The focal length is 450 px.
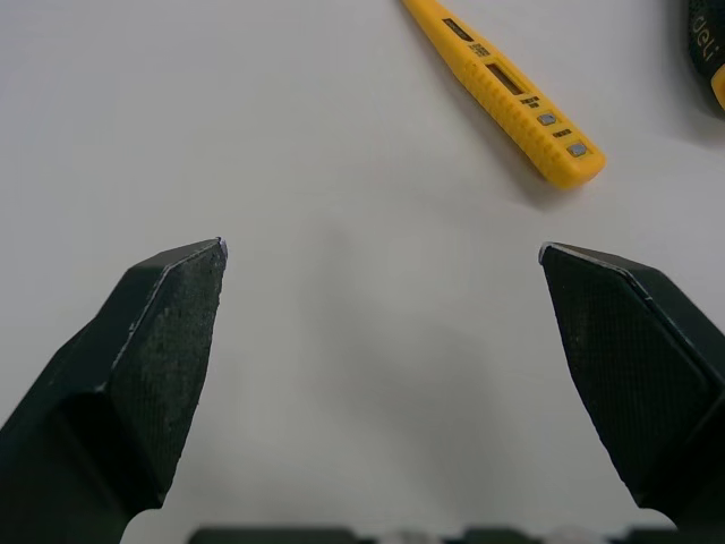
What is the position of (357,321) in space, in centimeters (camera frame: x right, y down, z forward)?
(-0.2, 1.5, 13.1)

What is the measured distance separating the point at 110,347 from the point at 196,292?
2.4cm

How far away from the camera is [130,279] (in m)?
0.07

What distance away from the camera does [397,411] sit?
0.12 metres

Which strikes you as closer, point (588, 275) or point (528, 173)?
point (588, 275)

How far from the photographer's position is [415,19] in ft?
0.64

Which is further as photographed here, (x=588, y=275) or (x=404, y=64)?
(x=404, y=64)

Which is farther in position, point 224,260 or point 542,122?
point 542,122

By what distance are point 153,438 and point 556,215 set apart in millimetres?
127

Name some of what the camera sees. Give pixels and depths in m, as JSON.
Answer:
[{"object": "tester pen", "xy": [510, 84], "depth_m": 0.162}]

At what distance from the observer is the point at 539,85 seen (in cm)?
16.3

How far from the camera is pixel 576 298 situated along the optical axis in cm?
8.5

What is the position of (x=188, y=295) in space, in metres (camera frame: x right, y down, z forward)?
(-0.030, 0.004, 0.076)

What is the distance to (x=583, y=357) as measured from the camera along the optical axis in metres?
0.08

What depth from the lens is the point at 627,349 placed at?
0.07 meters

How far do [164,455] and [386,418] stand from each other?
0.202 ft

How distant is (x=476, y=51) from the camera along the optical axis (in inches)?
6.83
